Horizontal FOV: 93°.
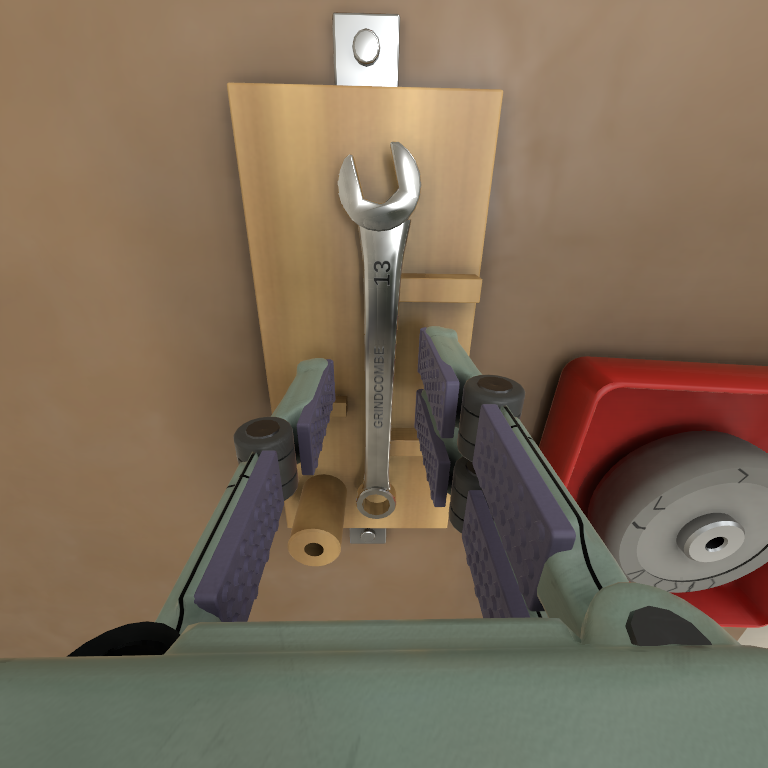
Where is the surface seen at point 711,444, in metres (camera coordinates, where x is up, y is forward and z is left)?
(-0.030, 0.183, -0.165)

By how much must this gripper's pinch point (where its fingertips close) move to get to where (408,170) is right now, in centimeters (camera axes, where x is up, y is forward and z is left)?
(8.1, -0.3, -1.1)

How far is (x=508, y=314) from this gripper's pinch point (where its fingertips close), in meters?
0.090

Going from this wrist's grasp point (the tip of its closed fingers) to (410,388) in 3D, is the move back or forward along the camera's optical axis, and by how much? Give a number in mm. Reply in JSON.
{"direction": "forward", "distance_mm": 54}

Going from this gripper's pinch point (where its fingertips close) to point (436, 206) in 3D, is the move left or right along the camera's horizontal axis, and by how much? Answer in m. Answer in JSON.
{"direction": "right", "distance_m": 0.024}

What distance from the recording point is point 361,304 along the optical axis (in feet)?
0.542

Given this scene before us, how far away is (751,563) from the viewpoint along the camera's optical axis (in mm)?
203

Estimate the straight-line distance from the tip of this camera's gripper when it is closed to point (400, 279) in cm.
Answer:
5.1

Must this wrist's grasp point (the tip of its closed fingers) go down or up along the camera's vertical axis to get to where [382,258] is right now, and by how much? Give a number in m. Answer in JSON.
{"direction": "up", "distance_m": 0.055}

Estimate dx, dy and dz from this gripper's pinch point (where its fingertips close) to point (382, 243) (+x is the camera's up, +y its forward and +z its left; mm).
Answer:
(60, 8, -2)

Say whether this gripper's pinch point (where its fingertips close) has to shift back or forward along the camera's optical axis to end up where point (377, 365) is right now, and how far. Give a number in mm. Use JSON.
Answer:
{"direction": "forward", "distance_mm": 30}

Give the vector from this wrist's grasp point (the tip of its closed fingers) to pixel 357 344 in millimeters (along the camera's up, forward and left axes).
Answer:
(25, 43, 10)

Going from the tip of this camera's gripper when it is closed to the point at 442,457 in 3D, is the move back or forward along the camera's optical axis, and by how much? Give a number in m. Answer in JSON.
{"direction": "back", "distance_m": 0.022}

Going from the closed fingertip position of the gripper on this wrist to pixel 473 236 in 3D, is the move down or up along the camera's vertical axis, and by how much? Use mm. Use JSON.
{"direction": "up", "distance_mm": 68}

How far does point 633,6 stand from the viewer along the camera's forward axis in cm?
13.0

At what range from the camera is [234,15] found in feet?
0.424

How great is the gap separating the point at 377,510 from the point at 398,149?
168mm

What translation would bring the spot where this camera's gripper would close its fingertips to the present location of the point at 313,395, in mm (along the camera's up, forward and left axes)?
(3, -16, 19)
